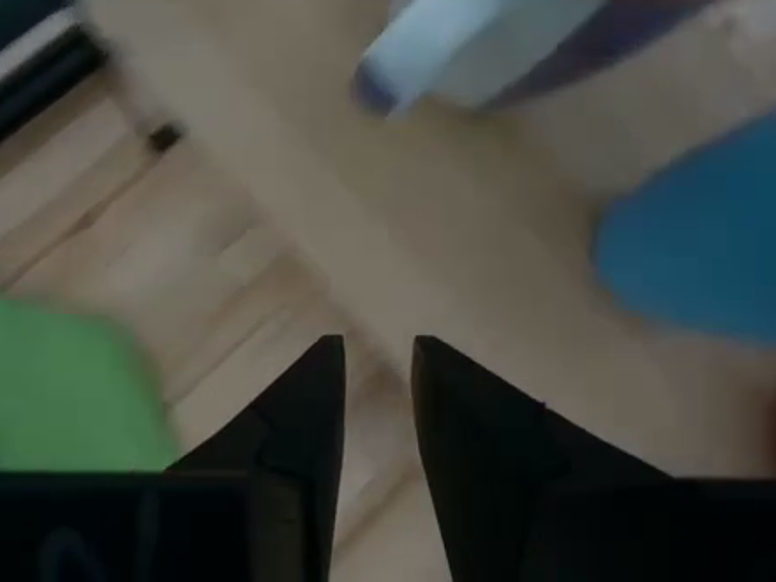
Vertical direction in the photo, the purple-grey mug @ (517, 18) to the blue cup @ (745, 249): down.
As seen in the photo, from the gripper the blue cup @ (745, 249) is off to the right.
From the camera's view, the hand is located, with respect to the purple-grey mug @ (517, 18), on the left.
